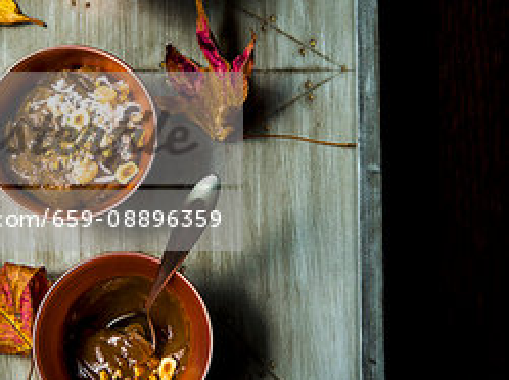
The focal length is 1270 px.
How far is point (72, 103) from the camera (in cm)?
65.0
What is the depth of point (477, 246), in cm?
74.1
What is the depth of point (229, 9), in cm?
67.8
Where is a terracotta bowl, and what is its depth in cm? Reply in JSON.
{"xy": [58, 331], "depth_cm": 64.0}
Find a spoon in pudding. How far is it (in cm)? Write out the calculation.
Position in the image: (174, 256)
Edges: (133, 329), (215, 174)
Size in pixels = sqrt((215 - 133)^2 + (329 - 174)^2) = 175 px
Physical size ≈ 9.0 cm
Distance from the camera = focal length * physical size / size in pixels = 1270 * 9.0 / 175 = 65.3 cm
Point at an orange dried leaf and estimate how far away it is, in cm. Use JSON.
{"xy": [211, 80], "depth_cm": 66.0}
